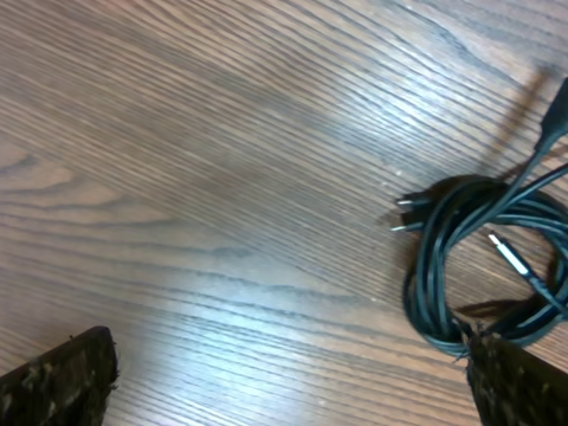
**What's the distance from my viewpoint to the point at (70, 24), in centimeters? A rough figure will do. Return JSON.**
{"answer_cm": 21}

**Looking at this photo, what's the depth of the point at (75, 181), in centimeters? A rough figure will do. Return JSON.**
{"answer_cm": 23}

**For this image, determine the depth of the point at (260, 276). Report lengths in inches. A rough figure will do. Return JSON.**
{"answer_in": 9}

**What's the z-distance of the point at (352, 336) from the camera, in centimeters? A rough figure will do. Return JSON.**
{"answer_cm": 25}

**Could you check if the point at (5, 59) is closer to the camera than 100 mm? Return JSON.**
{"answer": false}

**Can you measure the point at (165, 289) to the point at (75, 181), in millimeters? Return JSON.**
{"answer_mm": 85}

